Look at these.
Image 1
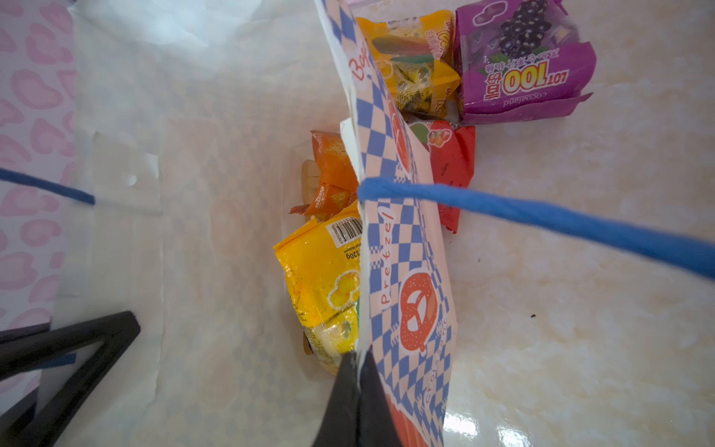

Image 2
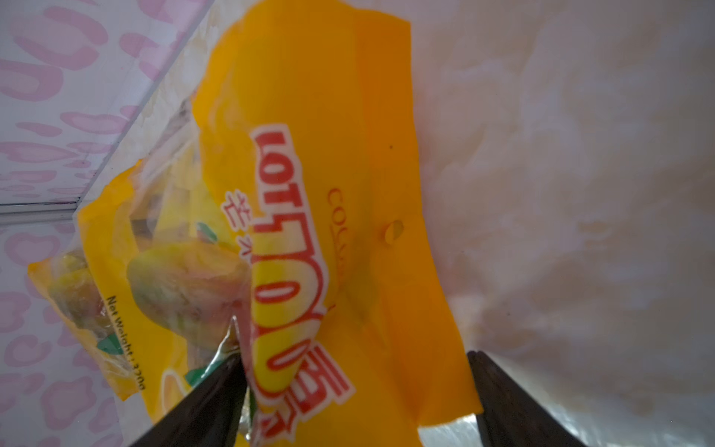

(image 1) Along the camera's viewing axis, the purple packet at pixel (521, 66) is 0.286m out.
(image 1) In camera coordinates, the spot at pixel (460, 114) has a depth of 0.347m.
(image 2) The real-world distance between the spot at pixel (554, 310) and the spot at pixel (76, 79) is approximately 0.417m.
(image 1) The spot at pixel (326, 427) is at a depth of 0.061m.
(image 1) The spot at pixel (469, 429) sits 0.285m from the camera.
